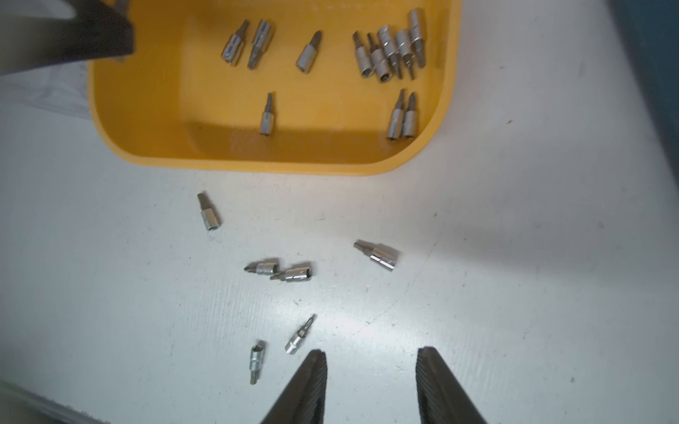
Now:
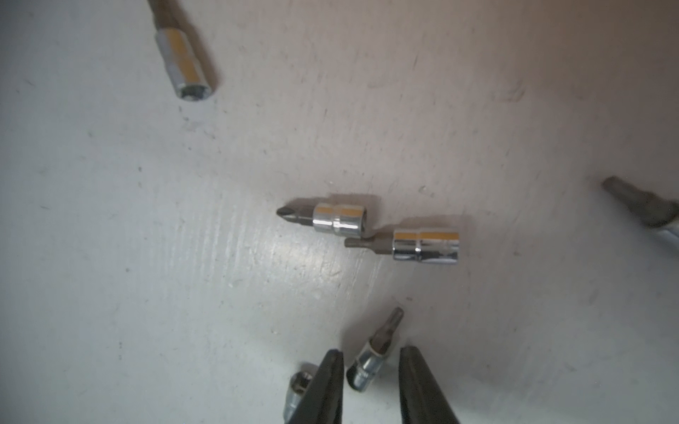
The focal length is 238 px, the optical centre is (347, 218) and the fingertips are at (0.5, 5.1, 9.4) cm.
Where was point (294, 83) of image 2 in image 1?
[249, 220]
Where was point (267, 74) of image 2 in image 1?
[239, 218]
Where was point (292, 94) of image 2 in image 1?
[248, 224]
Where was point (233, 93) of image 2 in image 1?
[227, 225]
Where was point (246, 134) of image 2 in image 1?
[231, 240]
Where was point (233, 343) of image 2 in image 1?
[227, 336]
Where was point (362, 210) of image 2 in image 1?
[275, 264]
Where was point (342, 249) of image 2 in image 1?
[269, 281]
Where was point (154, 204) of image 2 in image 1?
[194, 272]
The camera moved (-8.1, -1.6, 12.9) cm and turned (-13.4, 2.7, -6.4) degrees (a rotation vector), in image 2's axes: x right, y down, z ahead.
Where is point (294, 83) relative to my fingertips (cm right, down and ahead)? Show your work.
In image 1: (249, 220)
Lens distortion: small, but non-square pixels can throw off triangulation
Depth by eye ≈ 8.1 cm
Right of the camera ≈ -1.8 cm
Down from the camera ≈ -4.3 cm
Offset = (right, down, depth) - fingertips = (-1.8, -4.3, 8.1) - (0.5, 5.1, 9.4) = (-2.3, -9.4, -1.3) cm
Is that point where the fingertips would close? no
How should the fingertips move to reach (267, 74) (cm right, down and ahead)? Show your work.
In image 1: (239, 218)
Lens distortion: small, but non-square pixels can throw off triangulation
Depth by eye ≈ 8.2 cm
Right of the camera ≈ -2.8 cm
Down from the camera ≈ -4.6 cm
Offset = (right, down, depth) - fingertips = (-2.8, -4.6, 8.2) - (0.5, 5.1, 9.4) = (-3.3, -9.7, -1.2) cm
Is that point where the fingertips would close? no
